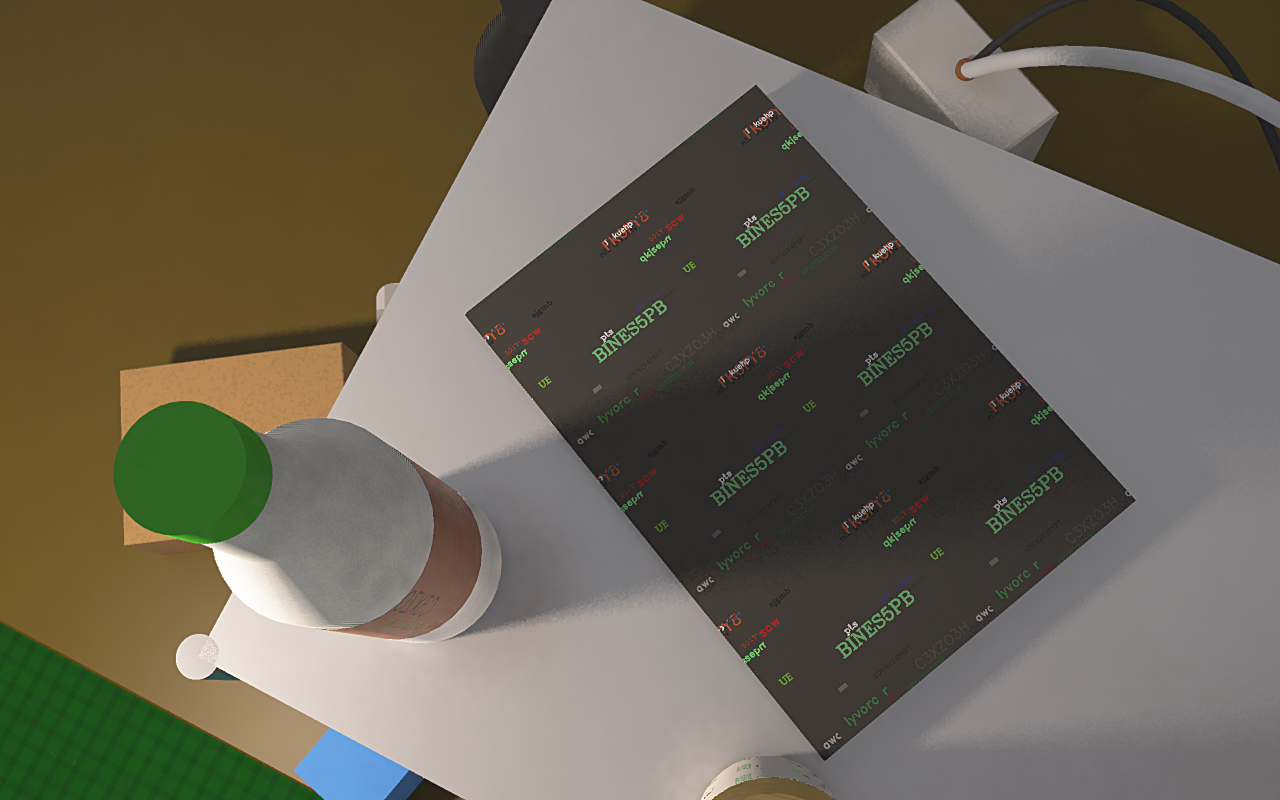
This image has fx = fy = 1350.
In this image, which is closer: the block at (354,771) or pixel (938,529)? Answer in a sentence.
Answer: In the depth comparison of the block at (354,771) and pixel (938,529), the closer one is pixel (938,529).
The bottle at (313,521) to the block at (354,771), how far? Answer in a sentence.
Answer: The bottle at (313,521) and the block at (354,771) sit about 21.4 in from each other.
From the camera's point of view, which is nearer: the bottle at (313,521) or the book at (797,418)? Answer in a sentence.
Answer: Looking at the bottle at (313,521) and the book at (797,418), what sits nearer the lens is the bottle.
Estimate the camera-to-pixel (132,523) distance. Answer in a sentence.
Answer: Pixel (132,523) appears at a camera distance of 35.0 in.
